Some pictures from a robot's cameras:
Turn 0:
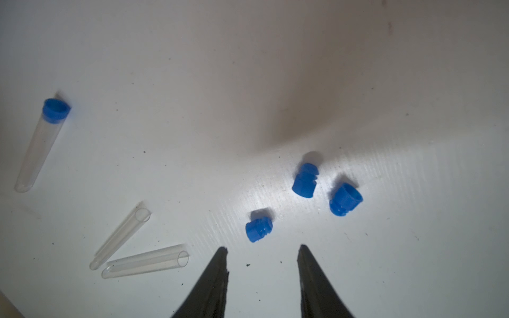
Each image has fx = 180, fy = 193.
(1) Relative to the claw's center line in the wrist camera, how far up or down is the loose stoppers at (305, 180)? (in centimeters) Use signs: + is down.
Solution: -1.5
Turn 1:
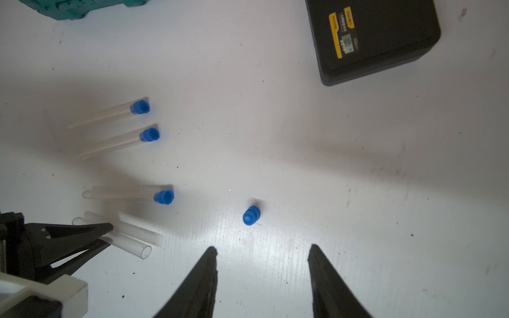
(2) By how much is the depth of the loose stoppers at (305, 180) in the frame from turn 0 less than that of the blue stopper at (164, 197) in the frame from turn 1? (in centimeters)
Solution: 9.5
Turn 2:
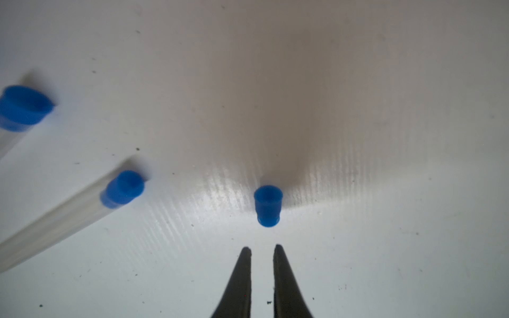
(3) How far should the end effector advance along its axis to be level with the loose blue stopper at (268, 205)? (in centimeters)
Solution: 2.2
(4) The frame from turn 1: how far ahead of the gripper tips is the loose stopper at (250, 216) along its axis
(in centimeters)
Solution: 7.8
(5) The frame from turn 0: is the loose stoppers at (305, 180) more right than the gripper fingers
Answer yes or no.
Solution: Yes
